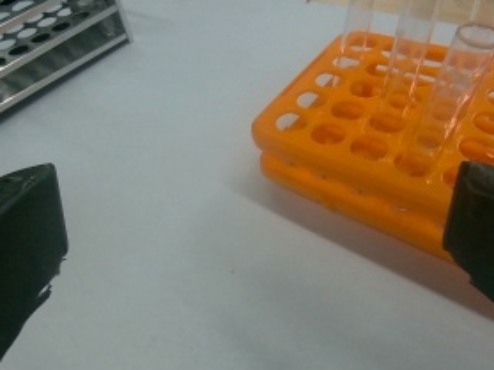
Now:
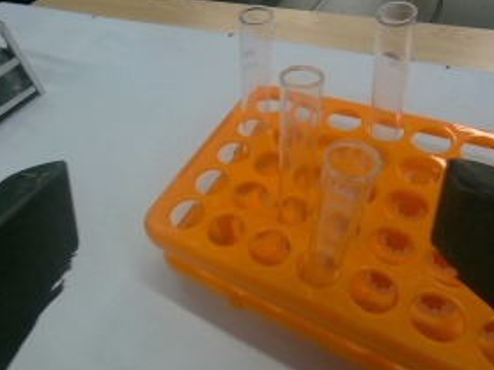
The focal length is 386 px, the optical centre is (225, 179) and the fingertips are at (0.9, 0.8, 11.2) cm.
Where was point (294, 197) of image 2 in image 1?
[391, 113]
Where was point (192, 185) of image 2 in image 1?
[293, 101]
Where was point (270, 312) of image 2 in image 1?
[360, 210]
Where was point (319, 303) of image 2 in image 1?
[414, 189]
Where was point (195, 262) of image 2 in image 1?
[297, 159]
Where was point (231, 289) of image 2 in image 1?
[324, 190]
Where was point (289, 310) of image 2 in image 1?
[383, 200]
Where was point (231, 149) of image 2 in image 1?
[328, 77]
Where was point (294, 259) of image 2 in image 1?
[392, 157]
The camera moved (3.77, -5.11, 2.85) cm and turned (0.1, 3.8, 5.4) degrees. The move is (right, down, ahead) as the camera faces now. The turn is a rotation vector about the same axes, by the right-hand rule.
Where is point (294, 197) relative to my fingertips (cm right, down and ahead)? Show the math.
Same point in image 1: (391, 113)
Lens distortion: small
With the camera's turn undone = (391, 113) rotated by (-0.1, -3.8, -5.4) degrees = (355, 102)
Parallax in y = 102 − 197 = -95 px
Pixels from centre = 102 − 179 = -77 px
Depth = (focal length × move down − pixels from centre × move ahead) / parallax = (386 × (-5.11) − (-77) × 2.85) / (-95) = (-1972.46 − (-219.45)) / (-95) = -1753.01 / (-95) = 18.5 cm
Right of the camera = (x − centre x) × depth / focal length = (294 − 225) × 18.5 / 386 = 3.3 cm
Down from the camera = (y − centre y) × depth / focal length = (197 − 179) × 18.5 / 386 = 0.9 cm
Offset = (right, down, depth) − fingertips = (3.3, 0.9, 18.5) − (0.9, 0.8, 11.2) = (2.4, 0.1, 7.3) cm
Between the fingers? no
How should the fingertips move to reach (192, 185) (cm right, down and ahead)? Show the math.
Same point in image 1: (293, 101)
Lens distortion: small
With the camera's turn undone = (293, 101) rotated by (-0.1, -3.8, -5.4) degrees = (259, 98)
Parallax in y = 98 − 185 = -87 px
Pixels from centre = 98 − 179 = -81 px
Depth = (focal length × move down − pixels from centre × move ahead) / parallax = (386 × (-5.11) − (-81) × 2.85) / (-87) = (-1972.46 − (-230.85)) / (-87) = -1741.61 / (-87) = 20.0 cm
Right of the camera = (x − centre x) × depth / focal length = (192 − 225) × 20.0 / 386 = -1.7 cm
Down from the camera = (y − centre y) × depth / focal length = (185 − 179) × 20.0 / 386 = 0.3 cm
Offset = (right, down, depth) − fingertips = (-1.7, 0.3, 20.0) − (0.9, 0.8, 11.2) = (-2.6, -0.5, 8.8) cm
Between the fingers? no
